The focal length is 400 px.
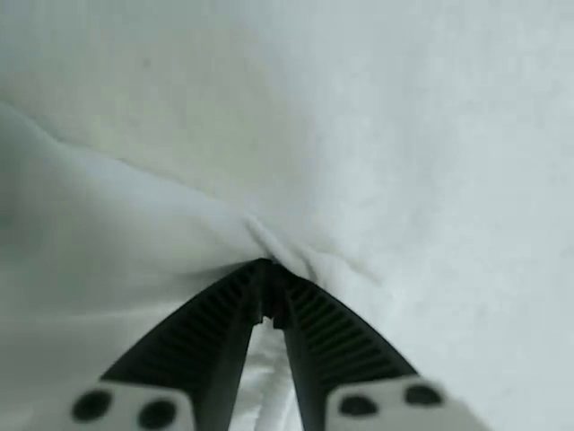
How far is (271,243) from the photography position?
0.388 ft

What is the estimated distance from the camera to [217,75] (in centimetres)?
10.0

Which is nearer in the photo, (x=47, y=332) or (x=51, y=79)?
(x=51, y=79)

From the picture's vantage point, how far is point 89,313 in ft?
0.409

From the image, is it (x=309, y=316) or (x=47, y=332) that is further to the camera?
(x=47, y=332)

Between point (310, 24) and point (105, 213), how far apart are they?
7.4 centimetres

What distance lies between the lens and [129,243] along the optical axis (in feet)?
0.383

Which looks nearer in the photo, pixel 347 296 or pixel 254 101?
pixel 254 101

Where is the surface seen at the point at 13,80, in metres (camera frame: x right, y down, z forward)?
(-0.071, -0.034, 0.101)

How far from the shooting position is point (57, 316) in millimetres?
124

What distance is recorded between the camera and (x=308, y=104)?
102 mm

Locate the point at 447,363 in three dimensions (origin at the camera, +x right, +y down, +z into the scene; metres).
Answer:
(0.046, 0.045, 0.125)

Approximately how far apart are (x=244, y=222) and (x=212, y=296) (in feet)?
0.074

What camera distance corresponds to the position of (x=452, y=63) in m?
0.098

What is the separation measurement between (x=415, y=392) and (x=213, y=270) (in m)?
0.067

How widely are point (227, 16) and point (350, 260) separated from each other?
0.072 m

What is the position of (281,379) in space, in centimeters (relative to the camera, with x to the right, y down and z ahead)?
(-0.5, 5.4, 13.3)

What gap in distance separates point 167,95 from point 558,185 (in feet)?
0.340

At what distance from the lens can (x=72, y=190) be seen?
0.361 feet

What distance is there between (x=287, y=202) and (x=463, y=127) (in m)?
0.050

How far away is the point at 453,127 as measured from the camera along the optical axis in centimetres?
10.3
